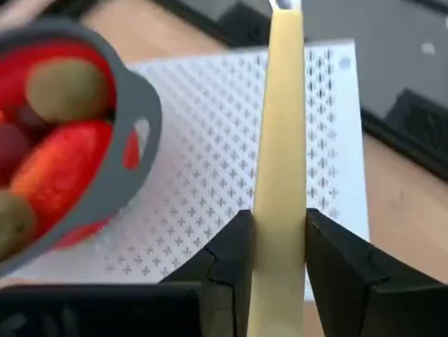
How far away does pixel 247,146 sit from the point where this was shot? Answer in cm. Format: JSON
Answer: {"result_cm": 25.6}
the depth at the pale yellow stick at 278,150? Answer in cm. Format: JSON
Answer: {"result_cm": 10.6}
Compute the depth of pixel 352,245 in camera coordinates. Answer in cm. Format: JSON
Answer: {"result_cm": 7.1}
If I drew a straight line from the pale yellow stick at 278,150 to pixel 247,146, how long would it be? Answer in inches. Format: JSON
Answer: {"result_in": 5.9}
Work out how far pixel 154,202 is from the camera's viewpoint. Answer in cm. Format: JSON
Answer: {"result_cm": 26.0}
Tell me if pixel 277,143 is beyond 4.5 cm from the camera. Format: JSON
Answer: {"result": true}
